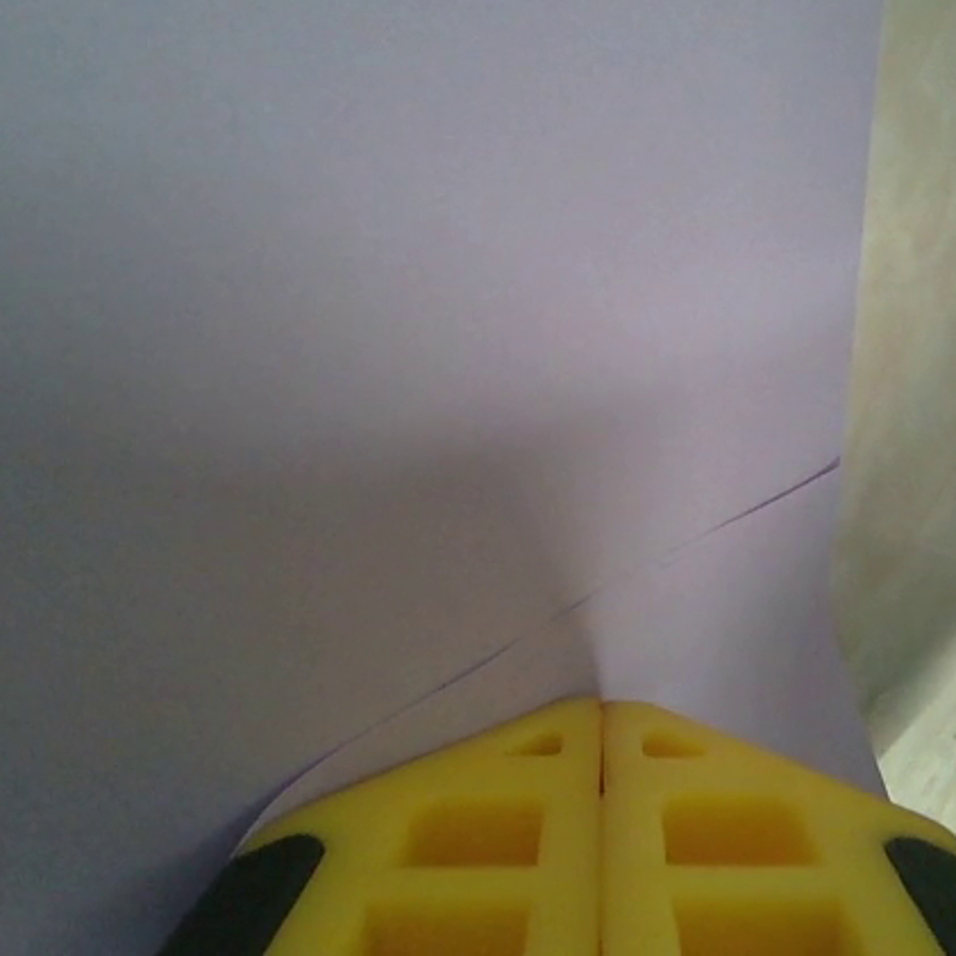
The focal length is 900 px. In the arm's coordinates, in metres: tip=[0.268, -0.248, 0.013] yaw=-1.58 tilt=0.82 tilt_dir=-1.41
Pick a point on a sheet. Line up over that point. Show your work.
Sheet: pixel (382, 275)
Spot straight below the gripper: (586, 735)
Offset right in the image ≈ -0.021 m
Offset up in the image ≈ 0.052 m
Image right, in the arm's axes = (cos(yaw), sin(yaw)) = (cos(-1.58), sin(-1.58)) = (-0.009, -1.000)
Image up, in the arm's axes = (-sin(yaw), cos(yaw)) = (1.000, -0.009)
Move = offset right · image right + offset up · image up = -0.021 · (-0.009, -1.000) + 0.052 · (1.000, -0.009) = (0.052, 0.021) m
Goal = tip + move = (0.268, -0.248) + (0.052, 0.021) = (0.320, -0.227) m
Distance to move = √(0.052² + 0.021²) = 0.056 m
Lined up before moving (within 0.02 m)? 0.056 ≥ 0.02, so no
